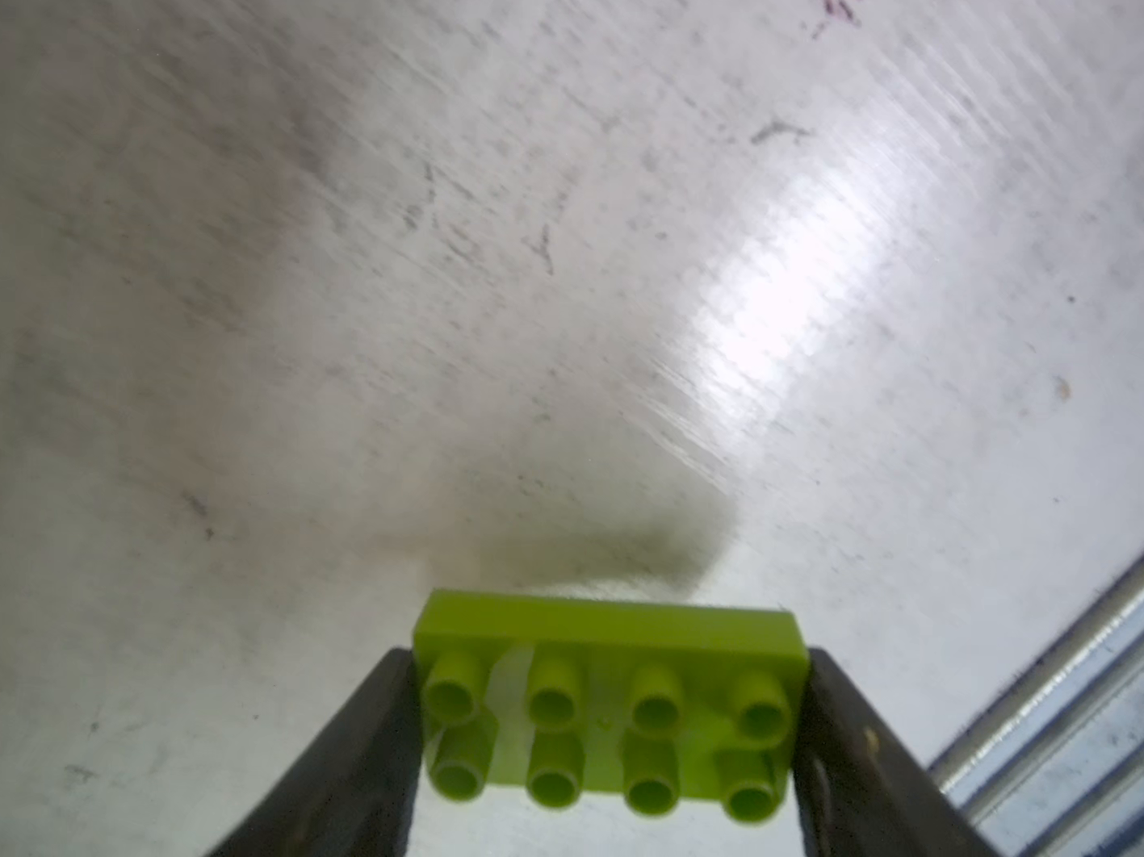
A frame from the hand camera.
> depth of the studs-up lime-green brick
Tell me briefly.
Roughly 82 mm from the viewpoint.
> Please estimate the real-world length of the studs-up lime-green brick, taking its longest visible dimension. Tell me briefly.
around 55 mm
> Is the studs-up lime-green brick small enough across to fit a 20 mm opening?
nope
